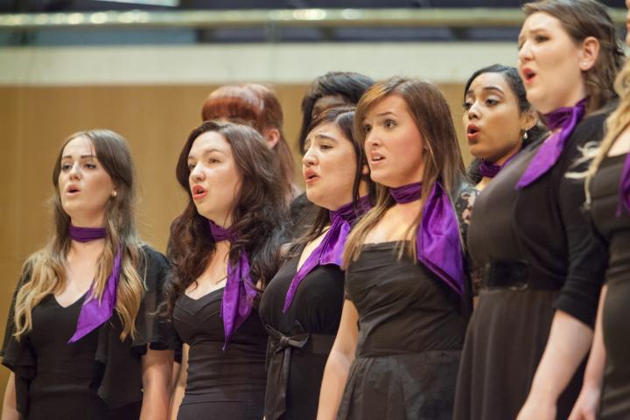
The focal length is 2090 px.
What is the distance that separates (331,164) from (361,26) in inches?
154

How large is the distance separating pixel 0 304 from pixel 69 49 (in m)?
1.37

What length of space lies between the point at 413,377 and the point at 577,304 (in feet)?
3.01

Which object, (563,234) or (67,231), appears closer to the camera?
(563,234)

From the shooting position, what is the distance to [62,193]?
7570mm

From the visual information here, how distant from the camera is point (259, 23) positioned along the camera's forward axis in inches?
403

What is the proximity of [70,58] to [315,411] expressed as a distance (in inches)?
202

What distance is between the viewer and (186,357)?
684cm

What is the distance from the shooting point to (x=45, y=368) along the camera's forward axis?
23.4 ft

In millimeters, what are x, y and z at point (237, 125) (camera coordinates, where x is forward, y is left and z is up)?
(7219, 268, 292)

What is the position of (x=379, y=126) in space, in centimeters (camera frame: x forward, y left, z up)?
(545, -17, 22)

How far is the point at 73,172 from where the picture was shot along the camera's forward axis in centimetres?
754

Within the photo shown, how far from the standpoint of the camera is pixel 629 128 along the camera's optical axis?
4000 millimetres

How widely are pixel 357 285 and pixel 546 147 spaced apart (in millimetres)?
878

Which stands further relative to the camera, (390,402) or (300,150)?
(300,150)

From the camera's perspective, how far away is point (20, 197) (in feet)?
34.3

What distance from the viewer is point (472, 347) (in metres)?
4.57

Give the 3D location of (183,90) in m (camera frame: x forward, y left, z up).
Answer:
(10.36, 0.65, 0.59)

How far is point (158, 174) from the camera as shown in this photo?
33.5 feet

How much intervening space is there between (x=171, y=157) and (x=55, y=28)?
97 centimetres

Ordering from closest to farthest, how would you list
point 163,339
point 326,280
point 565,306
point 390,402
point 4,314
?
1. point 565,306
2. point 390,402
3. point 326,280
4. point 163,339
5. point 4,314

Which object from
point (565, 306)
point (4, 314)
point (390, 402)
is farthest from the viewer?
point (4, 314)
